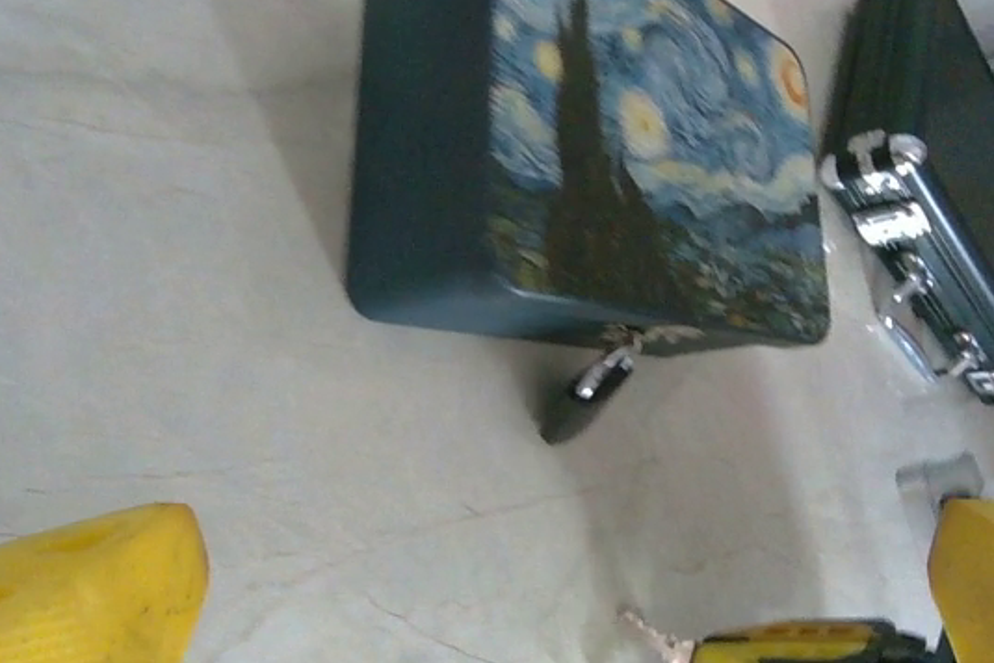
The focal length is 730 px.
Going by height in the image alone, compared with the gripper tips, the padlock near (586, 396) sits higher.
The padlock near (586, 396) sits 0.159 m from the gripper's fingertips.
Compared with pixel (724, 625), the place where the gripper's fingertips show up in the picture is higher.
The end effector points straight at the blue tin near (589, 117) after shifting 0.008 m to the right and 0.019 m up.
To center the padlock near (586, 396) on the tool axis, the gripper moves 0.009 m to the right and 0.078 m down.
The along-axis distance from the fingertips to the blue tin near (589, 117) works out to 0.138 m.
